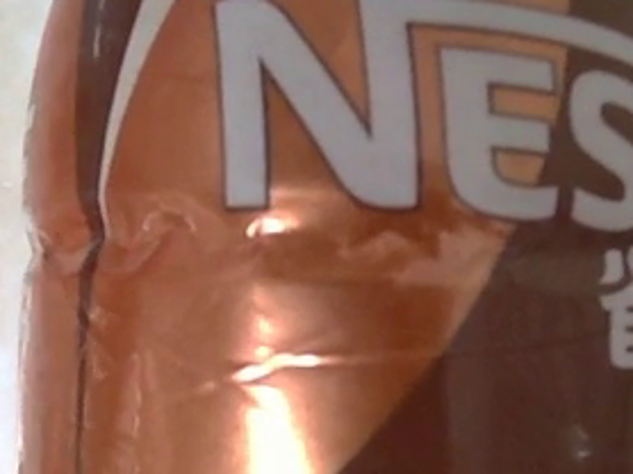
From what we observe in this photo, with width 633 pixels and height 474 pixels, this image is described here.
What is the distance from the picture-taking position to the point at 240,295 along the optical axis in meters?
0.060

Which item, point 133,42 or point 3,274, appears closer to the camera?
point 133,42

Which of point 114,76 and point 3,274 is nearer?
point 114,76

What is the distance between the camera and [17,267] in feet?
0.498

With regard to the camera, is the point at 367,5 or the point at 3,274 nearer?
the point at 367,5

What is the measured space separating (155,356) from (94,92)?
20mm

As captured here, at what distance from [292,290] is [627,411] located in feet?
0.088

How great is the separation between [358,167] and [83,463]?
0.029m

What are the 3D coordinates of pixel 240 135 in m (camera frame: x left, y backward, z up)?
(0.005, -0.062, 0.007)

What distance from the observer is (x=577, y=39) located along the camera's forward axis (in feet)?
0.220

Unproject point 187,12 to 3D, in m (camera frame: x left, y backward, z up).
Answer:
(0.009, -0.064, 0.016)

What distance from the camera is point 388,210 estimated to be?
6.1 centimetres

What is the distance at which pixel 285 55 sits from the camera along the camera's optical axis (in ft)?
0.205

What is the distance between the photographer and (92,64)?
0.219 feet

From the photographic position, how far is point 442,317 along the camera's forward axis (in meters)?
0.060

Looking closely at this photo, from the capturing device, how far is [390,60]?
0.063 meters

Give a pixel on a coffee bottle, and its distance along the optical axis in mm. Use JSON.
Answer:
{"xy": [347, 299], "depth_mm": 60}
